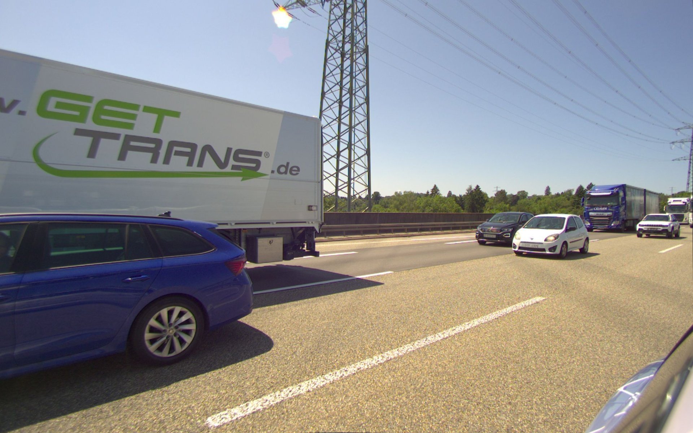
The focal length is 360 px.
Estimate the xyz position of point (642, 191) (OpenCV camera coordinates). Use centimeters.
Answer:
(2783, -186, 3321)

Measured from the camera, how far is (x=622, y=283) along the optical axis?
7734 mm

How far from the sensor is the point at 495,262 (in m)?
10.8

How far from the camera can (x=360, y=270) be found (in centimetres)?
933

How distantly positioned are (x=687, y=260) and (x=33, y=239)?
15.9 m

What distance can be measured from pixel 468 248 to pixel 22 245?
1417 cm

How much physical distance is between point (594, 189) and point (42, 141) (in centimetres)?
3556

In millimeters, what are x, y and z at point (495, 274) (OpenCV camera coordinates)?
(3698, 1451, 8632)

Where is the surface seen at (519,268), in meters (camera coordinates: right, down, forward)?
(4.80, 1.45, 9.67)

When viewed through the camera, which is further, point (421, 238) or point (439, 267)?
point (421, 238)

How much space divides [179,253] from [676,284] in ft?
31.4

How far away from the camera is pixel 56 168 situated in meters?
5.35

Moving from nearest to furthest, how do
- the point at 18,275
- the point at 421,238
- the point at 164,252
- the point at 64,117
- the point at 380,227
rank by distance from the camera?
the point at 18,275, the point at 164,252, the point at 64,117, the point at 421,238, the point at 380,227

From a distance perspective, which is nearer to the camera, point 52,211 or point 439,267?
point 52,211

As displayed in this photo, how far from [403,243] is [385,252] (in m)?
4.14

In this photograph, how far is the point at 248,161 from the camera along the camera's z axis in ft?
24.1

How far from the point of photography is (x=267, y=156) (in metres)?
7.71

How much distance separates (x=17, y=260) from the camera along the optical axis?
9.36 ft

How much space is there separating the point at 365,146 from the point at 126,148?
4912 centimetres

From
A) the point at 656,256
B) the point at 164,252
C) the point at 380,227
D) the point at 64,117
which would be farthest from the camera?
the point at 380,227

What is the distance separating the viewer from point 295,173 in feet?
26.6

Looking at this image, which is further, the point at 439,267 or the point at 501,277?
the point at 439,267

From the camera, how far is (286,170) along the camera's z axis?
7.98 metres
